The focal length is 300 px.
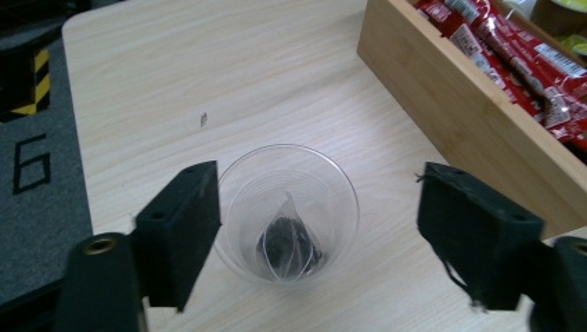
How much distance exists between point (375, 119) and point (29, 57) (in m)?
1.59

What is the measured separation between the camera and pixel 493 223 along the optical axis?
0.224ft

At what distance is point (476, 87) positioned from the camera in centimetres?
20.0

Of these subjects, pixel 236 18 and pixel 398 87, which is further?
pixel 236 18

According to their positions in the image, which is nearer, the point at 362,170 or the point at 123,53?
the point at 362,170

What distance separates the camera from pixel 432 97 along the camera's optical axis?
242 millimetres

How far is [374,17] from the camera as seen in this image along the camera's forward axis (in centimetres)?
26.9

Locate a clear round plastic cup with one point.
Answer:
(288, 208)

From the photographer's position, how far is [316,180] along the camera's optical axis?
25.0 centimetres

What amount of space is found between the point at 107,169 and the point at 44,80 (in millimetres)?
1294

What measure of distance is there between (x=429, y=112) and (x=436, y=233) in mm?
189

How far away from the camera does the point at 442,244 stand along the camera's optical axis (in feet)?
0.29

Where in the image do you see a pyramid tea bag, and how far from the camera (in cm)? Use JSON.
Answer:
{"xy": [288, 242], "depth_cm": 21.9}

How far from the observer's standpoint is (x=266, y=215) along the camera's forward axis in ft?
0.78

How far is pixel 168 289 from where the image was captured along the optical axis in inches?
2.76

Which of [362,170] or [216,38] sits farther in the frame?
[216,38]

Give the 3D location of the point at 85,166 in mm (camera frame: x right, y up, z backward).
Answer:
(-183, 0, -262)

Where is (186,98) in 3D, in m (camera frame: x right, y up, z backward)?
(-0.106, 0.067, -0.296)

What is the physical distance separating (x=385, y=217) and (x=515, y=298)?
0.16 metres
